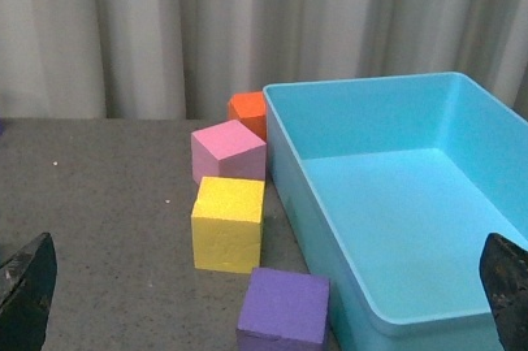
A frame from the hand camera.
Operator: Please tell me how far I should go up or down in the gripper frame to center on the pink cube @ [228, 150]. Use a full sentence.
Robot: The gripper's vertical error to the pink cube @ [228, 150], expressed in its own frame, is 21.0 centimetres down.
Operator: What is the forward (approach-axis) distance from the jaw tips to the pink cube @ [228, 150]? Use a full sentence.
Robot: The approach depth from the fingertips to the pink cube @ [228, 150] is about 36.9 centimetres.
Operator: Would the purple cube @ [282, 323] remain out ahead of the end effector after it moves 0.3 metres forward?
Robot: No.
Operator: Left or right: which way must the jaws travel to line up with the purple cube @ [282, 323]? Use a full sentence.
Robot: Horizontally, the purple cube @ [282, 323] is offset from the gripper to the right.
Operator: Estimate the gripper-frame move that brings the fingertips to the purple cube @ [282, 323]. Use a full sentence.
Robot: Measured from the fingertips in the gripper frame, the purple cube @ [282, 323] lies 3.6 centimetres right, 21.3 centimetres down and 15.8 centimetres forward.
